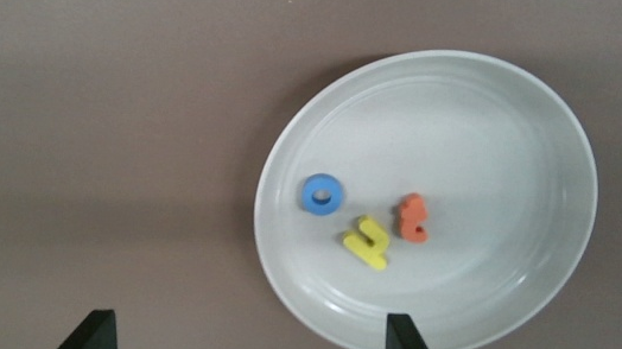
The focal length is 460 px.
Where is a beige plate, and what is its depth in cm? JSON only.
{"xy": [497, 120], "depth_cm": 26.5}
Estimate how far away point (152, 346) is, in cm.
33.3
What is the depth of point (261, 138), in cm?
28.1
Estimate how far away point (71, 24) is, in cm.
26.2
